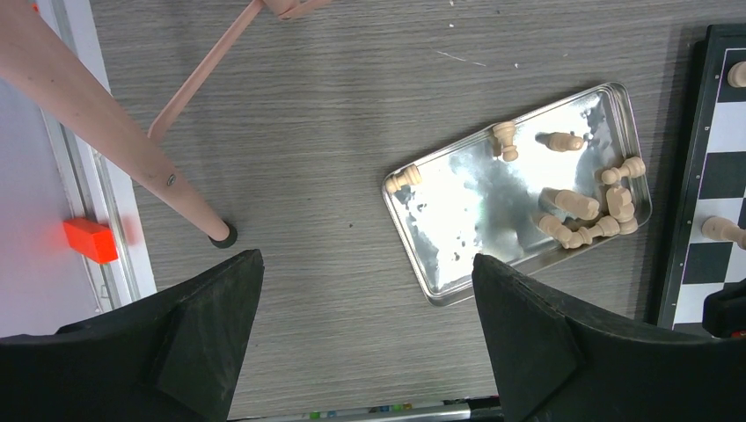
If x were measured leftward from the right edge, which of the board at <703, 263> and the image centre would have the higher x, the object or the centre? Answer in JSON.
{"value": "the centre"}

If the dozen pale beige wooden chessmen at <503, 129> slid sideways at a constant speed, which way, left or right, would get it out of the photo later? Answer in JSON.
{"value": "left"}

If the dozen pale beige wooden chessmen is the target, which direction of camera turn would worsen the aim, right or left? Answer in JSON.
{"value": "left"}

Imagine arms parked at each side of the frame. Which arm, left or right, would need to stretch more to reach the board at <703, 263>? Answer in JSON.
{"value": "left"}

